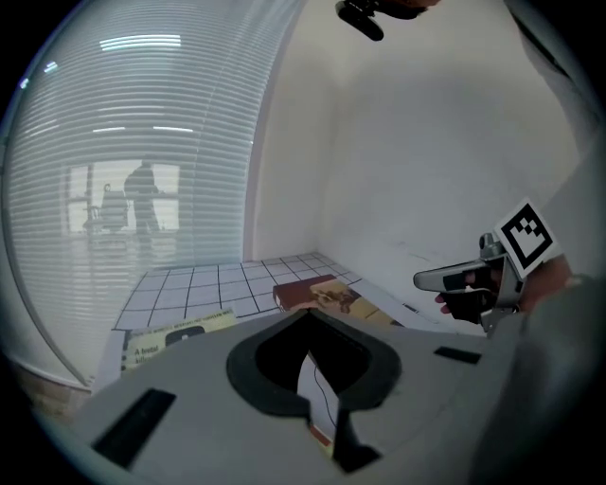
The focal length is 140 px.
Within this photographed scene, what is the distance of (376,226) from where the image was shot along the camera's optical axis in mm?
385

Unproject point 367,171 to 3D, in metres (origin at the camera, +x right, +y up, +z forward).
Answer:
(0.195, 0.213, 0.394)

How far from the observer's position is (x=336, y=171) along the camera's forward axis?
0.494 metres

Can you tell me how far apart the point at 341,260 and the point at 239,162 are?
17.78 inches

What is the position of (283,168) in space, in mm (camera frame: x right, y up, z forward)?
(-66, 229, 417)

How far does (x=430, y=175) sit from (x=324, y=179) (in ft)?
1.155

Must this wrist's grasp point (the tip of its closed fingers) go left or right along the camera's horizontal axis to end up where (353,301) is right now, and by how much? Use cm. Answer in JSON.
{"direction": "right", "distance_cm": 8.9}

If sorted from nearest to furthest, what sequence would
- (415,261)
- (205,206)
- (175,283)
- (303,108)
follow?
(175,283), (415,261), (205,206), (303,108)

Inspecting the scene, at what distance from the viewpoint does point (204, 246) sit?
36.1 centimetres

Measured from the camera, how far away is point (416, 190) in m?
0.289

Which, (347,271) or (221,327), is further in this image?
(347,271)

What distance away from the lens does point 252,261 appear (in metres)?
0.433

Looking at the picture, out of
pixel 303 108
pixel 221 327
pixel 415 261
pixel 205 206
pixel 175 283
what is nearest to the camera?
pixel 221 327

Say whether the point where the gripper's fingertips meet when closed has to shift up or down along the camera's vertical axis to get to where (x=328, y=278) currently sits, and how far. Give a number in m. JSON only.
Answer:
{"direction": "down", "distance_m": 0.038}

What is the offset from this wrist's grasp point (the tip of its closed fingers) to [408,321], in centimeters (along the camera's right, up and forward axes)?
(22.1, -12.5, 13.8)

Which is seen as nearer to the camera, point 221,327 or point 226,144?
point 221,327

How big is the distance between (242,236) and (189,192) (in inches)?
7.58

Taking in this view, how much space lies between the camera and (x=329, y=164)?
0.507 metres

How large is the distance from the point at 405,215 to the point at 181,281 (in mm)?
574

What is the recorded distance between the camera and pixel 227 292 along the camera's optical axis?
27.8 cm

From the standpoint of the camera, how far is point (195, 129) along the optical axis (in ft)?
0.852

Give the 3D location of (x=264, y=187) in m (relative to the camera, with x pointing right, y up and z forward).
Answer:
(-0.119, 0.161, 0.402)

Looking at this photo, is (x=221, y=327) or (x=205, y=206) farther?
(x=205, y=206)

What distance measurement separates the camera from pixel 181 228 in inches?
12.34

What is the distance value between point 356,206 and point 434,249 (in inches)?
10.08

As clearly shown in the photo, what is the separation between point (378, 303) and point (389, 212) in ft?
0.787

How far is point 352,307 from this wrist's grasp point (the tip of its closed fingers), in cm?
17.4
